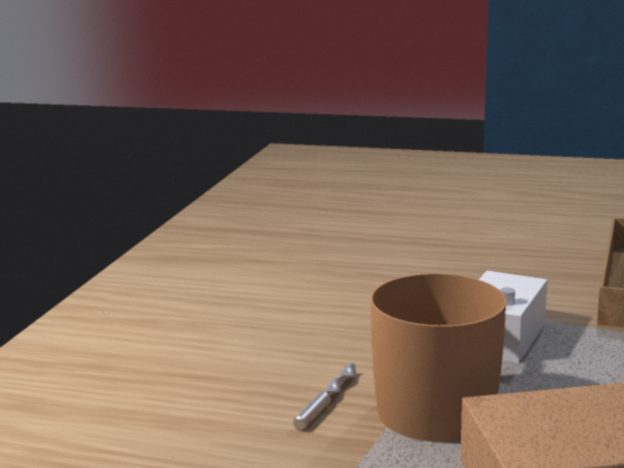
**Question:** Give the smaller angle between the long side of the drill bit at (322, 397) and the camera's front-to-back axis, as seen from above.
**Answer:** 27 deg.

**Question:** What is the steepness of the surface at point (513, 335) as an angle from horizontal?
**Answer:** 90 deg.

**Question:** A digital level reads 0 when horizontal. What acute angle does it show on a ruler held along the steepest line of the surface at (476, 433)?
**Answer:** 89 deg.

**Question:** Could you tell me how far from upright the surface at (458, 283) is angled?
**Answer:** 0 deg.

